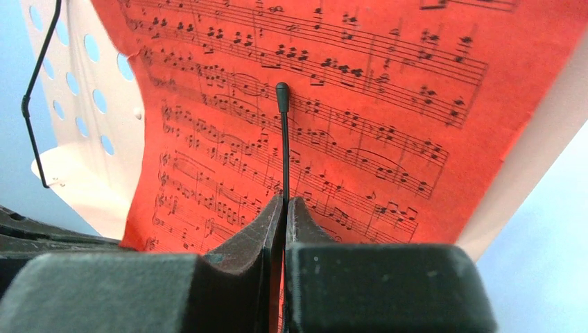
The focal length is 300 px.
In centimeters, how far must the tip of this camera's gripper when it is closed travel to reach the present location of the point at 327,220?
2.6

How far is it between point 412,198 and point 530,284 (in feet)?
0.335

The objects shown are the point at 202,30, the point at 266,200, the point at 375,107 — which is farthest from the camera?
the point at 266,200

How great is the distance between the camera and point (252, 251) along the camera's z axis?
80 millimetres

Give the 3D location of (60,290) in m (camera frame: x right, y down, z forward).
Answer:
(-0.025, 0.013, 0.031)

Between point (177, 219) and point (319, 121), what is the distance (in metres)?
0.134

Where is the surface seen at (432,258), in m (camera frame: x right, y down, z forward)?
(0.015, 0.011, 0.034)

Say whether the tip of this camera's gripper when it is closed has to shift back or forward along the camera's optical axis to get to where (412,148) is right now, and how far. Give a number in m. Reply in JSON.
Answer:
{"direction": "back", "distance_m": 0.020}

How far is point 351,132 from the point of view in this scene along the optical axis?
14.0 cm

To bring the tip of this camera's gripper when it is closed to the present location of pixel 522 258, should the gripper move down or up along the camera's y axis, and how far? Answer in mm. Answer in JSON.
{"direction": "down", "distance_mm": 34}

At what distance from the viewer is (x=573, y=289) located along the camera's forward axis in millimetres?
164

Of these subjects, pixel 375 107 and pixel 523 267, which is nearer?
pixel 375 107

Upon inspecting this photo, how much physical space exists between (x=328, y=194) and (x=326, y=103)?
0.047 metres

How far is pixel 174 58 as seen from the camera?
6.81 inches

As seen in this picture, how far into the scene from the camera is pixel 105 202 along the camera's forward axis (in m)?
0.303

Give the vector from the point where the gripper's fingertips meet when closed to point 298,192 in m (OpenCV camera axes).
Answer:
(0.005, -0.004, 0.015)

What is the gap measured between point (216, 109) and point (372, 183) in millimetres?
97

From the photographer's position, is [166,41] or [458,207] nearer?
[458,207]

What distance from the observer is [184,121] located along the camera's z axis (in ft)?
0.618

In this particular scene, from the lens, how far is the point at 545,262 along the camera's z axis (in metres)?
0.163

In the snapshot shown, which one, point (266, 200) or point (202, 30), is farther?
point (266, 200)

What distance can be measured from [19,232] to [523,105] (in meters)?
0.287

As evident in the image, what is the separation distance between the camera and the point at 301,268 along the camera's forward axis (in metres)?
0.033

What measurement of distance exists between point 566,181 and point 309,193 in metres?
0.124

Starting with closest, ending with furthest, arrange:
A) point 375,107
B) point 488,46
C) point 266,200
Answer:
point 488,46, point 375,107, point 266,200

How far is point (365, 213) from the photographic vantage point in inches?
5.93

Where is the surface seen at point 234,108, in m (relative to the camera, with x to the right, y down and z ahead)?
(-0.037, -0.032, 0.168)
